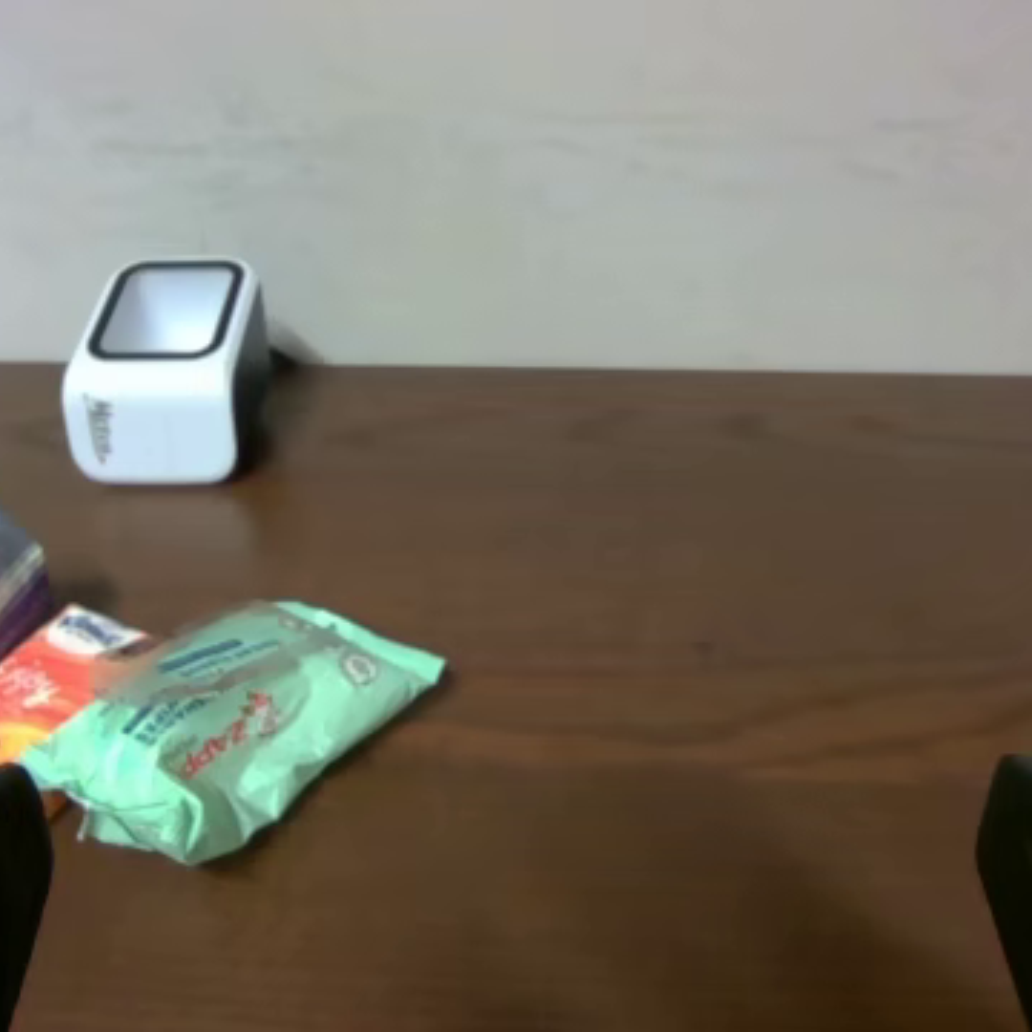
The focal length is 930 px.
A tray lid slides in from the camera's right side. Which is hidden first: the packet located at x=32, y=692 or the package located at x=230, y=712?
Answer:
the package
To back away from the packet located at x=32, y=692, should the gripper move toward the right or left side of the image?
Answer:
right
